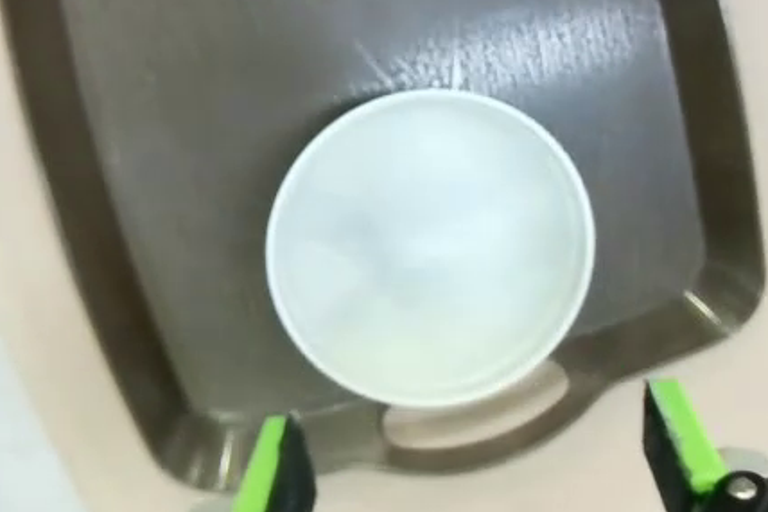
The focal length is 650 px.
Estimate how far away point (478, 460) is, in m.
0.25
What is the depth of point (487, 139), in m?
0.24
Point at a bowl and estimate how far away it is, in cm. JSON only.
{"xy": [433, 247], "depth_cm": 26.3}
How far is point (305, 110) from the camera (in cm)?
25.6
